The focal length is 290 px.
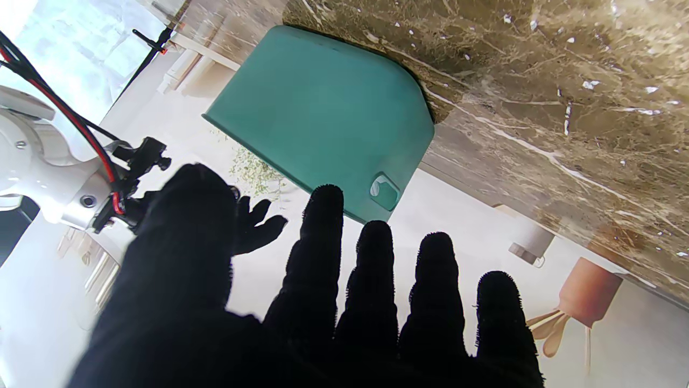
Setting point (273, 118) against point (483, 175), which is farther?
point (483, 175)

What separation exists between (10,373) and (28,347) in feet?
0.26

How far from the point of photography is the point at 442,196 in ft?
2.06

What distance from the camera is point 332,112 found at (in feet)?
0.88

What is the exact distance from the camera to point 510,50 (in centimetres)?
18.6

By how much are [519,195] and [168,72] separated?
1083mm

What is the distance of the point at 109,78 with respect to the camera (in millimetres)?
1378

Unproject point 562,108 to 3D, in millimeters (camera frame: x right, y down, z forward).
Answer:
(151, -64, 206)

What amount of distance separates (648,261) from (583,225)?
0.266ft

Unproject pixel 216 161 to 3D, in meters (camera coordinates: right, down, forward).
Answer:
(-0.368, -0.103, 0.819)

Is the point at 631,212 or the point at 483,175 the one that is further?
the point at 483,175

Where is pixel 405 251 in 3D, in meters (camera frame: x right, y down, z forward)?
(0.119, 0.111, 0.620)

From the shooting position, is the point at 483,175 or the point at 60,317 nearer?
the point at 483,175

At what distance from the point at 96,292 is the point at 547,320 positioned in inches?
42.32

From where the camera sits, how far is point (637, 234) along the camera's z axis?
1.008ft

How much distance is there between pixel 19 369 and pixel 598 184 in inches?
52.17

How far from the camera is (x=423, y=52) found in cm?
24.2

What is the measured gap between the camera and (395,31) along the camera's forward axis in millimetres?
239

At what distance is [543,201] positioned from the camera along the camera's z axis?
0.38 meters

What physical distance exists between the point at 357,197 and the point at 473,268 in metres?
0.41

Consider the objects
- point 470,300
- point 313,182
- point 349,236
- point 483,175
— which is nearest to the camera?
point 313,182

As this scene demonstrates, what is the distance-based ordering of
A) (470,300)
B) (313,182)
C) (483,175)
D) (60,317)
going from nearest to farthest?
(313,182)
(483,175)
(470,300)
(60,317)

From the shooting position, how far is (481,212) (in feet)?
1.97
